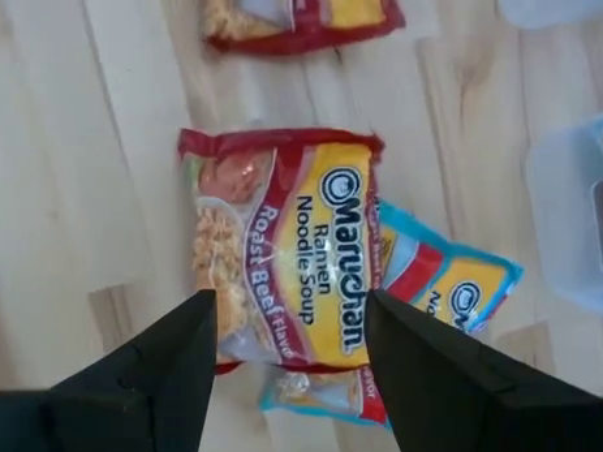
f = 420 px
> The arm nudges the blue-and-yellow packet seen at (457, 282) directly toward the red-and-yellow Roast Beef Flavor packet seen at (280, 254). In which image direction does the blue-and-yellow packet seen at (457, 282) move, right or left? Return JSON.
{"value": "left"}
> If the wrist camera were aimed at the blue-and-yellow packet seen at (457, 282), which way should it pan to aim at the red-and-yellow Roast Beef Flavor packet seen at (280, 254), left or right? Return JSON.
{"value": "left"}
